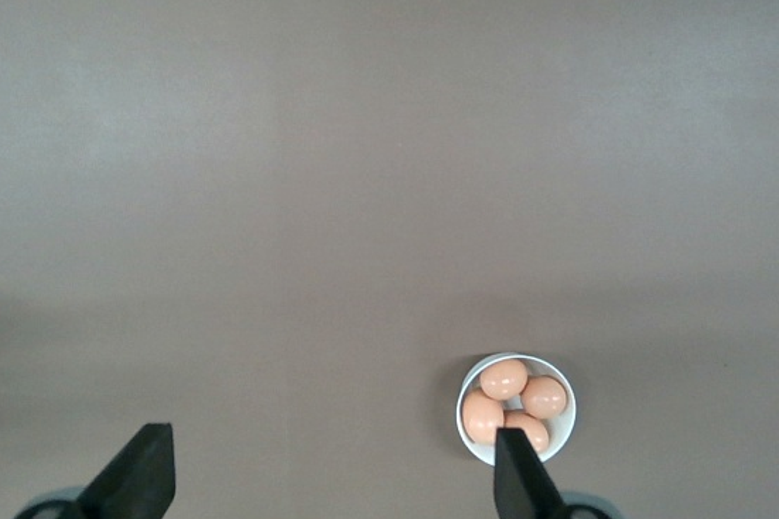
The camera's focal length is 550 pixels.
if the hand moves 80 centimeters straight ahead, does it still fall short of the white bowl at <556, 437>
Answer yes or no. no
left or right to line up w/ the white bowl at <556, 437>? right
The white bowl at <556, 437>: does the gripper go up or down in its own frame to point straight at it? down
